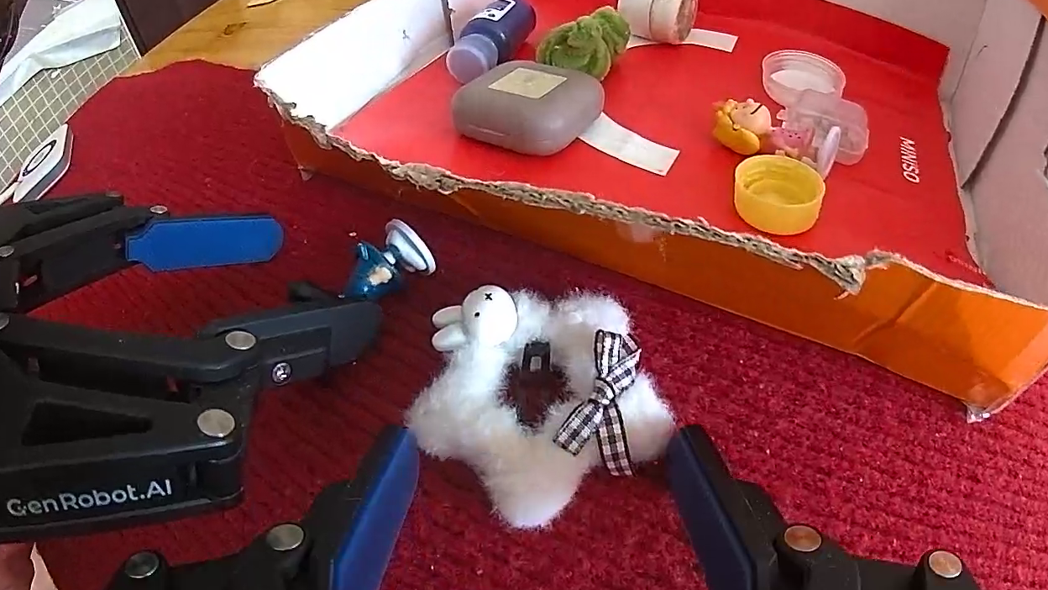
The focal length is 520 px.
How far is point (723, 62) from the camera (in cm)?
22.6
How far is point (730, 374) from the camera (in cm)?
13.3
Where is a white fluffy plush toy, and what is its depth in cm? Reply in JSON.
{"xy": [610, 419], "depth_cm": 11.6}
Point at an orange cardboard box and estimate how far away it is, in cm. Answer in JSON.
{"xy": [932, 59], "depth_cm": 19.7}
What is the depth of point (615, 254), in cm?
14.2
